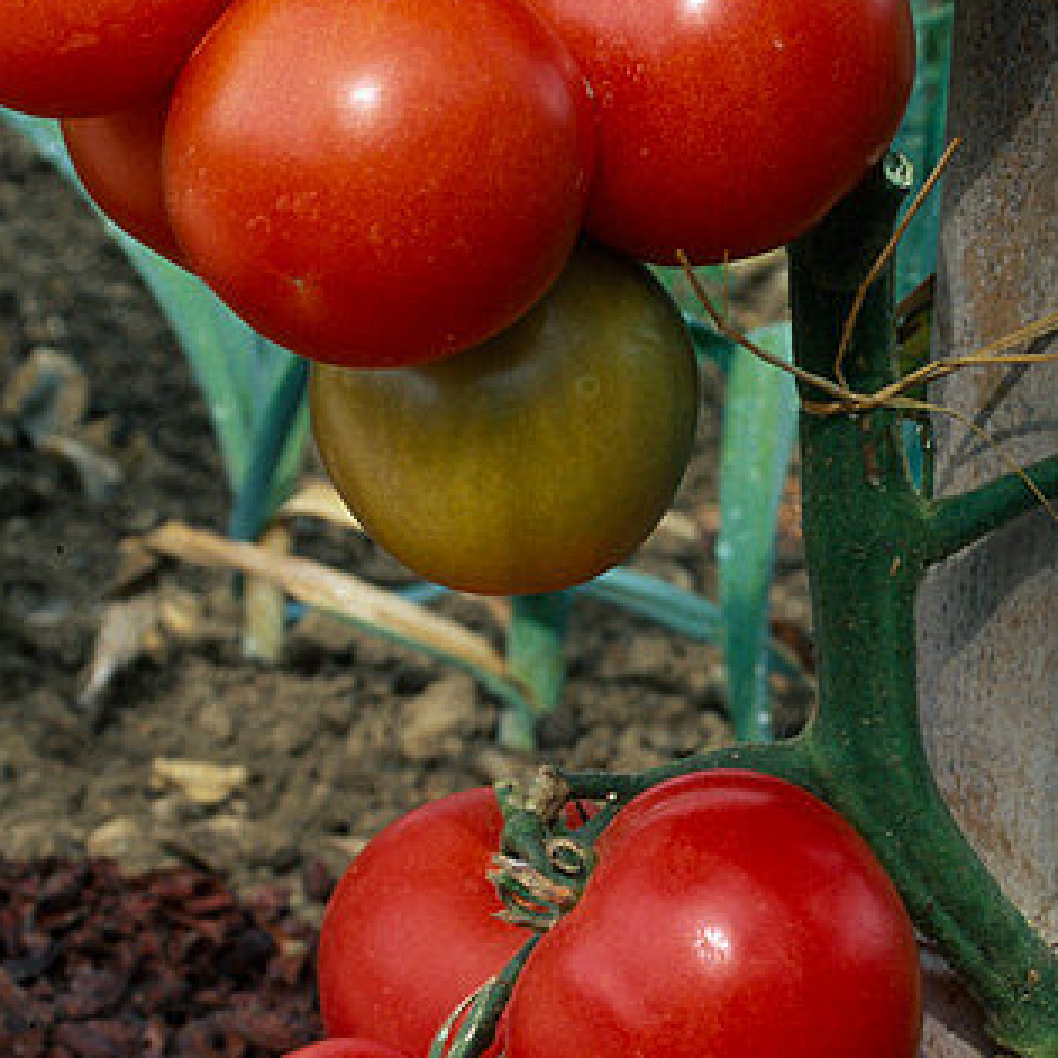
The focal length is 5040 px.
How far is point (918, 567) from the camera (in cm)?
91.0
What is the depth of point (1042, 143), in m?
0.90
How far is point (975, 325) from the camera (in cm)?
91.7
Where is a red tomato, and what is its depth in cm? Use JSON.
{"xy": [716, 1009], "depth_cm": 84.0}
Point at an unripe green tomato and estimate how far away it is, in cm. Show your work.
Position in the image: (520, 436)
Edges: (355, 510), (695, 362)
Size in pixels = sqrt((695 - 355)^2 + (510 - 362)^2) = 371 px
Actual size: about 6.1 cm
Depth = focal length * actual size / size in pixels = 5040 * 6.1 / 371 = 82.9 cm
